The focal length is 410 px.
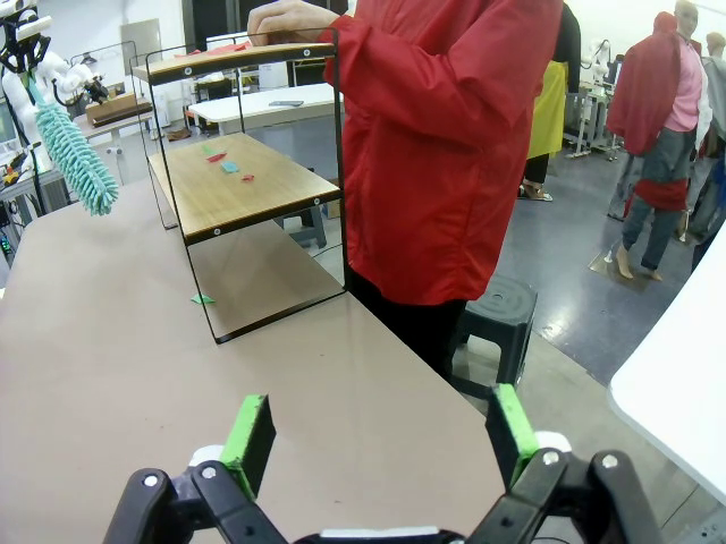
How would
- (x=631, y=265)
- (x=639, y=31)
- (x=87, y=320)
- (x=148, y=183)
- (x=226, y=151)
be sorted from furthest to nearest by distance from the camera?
(x=639, y=31)
(x=631, y=265)
(x=148, y=183)
(x=226, y=151)
(x=87, y=320)

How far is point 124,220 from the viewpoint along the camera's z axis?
835 mm

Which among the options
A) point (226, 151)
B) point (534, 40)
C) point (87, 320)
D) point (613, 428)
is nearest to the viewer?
point (534, 40)

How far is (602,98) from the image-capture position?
3.36 meters

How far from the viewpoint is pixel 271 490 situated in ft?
1.15

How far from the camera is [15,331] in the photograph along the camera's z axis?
52.1 cm

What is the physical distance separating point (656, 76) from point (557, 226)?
125.7cm

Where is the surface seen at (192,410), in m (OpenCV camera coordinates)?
(-0.195, 0.146, 0.424)

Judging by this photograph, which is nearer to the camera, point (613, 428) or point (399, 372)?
point (399, 372)

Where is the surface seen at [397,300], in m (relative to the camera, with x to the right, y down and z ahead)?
(0.061, 0.032, 0.720)

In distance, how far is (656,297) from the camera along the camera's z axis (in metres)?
1.85

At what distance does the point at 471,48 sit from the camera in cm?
42.6

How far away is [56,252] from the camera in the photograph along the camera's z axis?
2.406 feet

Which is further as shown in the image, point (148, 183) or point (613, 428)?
point (613, 428)

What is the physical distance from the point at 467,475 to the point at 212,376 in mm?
314

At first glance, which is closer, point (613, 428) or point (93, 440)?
point (93, 440)

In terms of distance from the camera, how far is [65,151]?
622 millimetres

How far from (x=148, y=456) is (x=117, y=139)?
2332 mm

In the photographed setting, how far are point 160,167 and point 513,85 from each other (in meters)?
0.57

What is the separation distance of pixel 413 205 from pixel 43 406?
607mm

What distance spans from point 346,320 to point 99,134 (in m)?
2.06

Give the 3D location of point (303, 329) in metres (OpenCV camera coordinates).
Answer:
(-0.079, 0.062, 0.538)

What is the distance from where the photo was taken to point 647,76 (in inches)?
56.75
